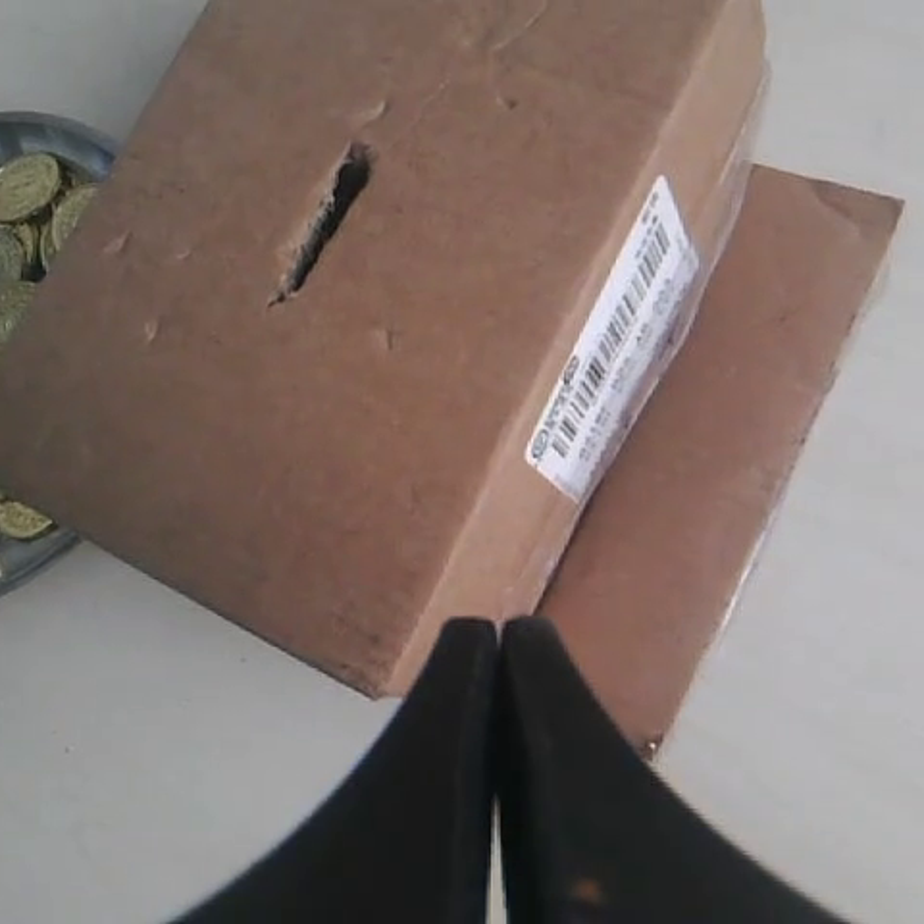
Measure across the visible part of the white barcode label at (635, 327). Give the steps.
Physical size ≈ 7.8 cm
Edge pixels: (558, 488), (684, 226)
Size in pixels = √((684 - 558)² + (488 - 226)²) = 291 px
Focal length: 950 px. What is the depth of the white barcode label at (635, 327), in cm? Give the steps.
Distance from the camera = focal length · physical size / size in pixels = 950 · 7.8 / 291 = 25.5 cm
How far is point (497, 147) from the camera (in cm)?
23.2
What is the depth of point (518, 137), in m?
0.23
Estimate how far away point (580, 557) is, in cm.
30.9
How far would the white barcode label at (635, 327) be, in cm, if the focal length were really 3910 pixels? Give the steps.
Distance from the camera = focal length · physical size / size in pixels = 3910 · 7.8 / 291 = 104.8 cm
